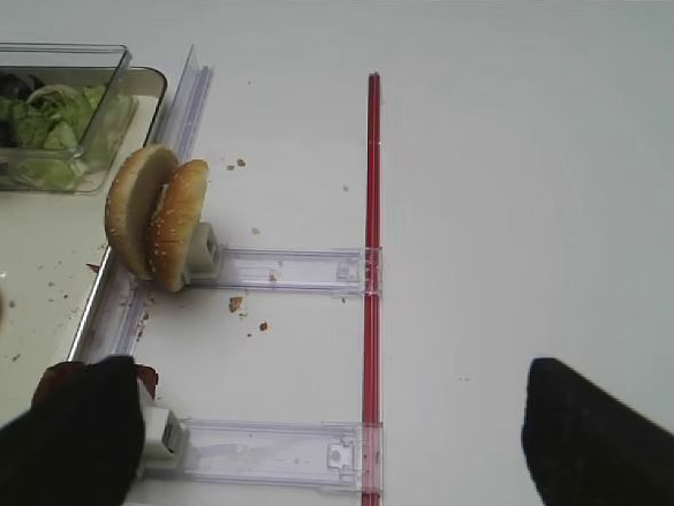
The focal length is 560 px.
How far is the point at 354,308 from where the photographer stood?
1.283 ft

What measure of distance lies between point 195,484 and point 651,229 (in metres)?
0.367

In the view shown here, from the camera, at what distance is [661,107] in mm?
511

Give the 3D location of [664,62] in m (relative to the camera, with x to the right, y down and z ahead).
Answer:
(0.317, -0.185, 0.550)

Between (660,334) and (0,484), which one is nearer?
(0,484)

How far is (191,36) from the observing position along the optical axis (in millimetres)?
586

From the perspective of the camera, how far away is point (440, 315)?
15.24 inches

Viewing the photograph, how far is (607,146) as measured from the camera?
0.482 meters

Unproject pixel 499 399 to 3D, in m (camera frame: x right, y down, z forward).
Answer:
(0.101, 0.091, 0.352)

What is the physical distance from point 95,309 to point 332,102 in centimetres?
27.7

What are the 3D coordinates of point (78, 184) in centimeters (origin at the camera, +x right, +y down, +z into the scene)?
(-21.0, -5.5, 45.8)

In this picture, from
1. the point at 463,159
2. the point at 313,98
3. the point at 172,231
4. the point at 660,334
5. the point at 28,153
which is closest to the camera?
the point at 172,231

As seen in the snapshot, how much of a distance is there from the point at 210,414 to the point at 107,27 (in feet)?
1.476

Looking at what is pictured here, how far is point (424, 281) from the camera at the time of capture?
40.4 cm

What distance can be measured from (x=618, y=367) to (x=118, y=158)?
16.18 inches

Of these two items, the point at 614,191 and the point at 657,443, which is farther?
the point at 614,191

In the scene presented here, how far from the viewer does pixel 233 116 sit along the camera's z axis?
510mm

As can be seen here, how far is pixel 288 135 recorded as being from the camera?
0.495 m

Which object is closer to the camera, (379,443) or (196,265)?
(379,443)

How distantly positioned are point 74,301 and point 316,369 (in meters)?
0.177

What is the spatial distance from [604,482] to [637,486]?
0.40 inches

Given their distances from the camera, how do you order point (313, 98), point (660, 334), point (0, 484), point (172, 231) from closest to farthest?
point (0, 484) → point (172, 231) → point (660, 334) → point (313, 98)

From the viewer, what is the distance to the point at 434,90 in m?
0.531
